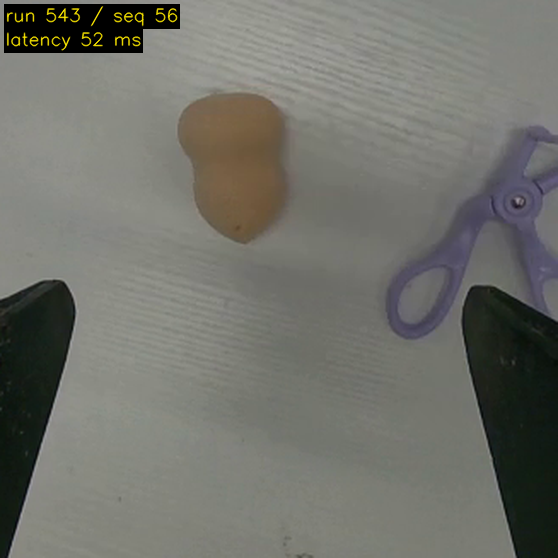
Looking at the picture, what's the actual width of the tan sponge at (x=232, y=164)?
about 3.4 cm
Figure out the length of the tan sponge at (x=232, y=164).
about 5.4 cm
